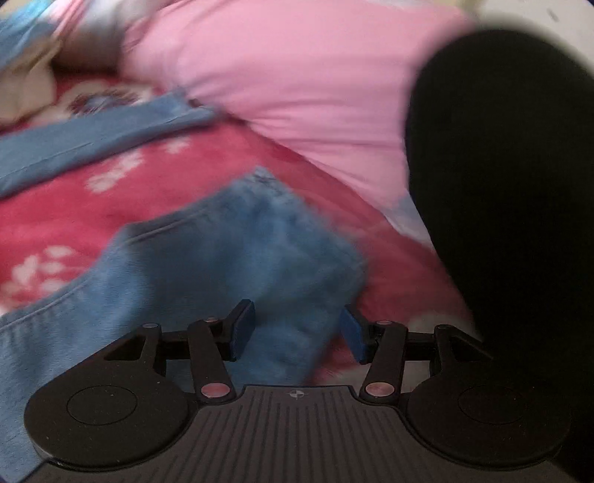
In this picture, how far from the camera is the surface at column 122, row 170?
[A] 327 millimetres
[B] 108 millimetres
[C] 188 millimetres
Answer: C
300 millimetres: is the surface at column 261, row 337 farther than that from the camera?
[A] Yes
[B] No
Answer: B
Tell me how much more distant the surface at column 245, row 168 is than the surface at column 458, row 314.
[A] 21 millimetres
[B] 5 millimetres
[C] 43 millimetres
[D] 10 millimetres
Answer: C
What depth does the camera see the red floral bedspread at pixel column 74, row 208 at?
[A] 22 millimetres
[B] 78 millimetres
[C] 42 millimetres
[D] 145 millimetres
Answer: D
camera to the surface at column 161, row 161 distance pls
[A] 62 millimetres
[B] 389 millimetres
[C] 114 millimetres
[D] 211 millimetres
Answer: D
Is the surface at column 377, row 104 more distant from the camera than 90 millimetres?
[A] No
[B] Yes
Answer: B
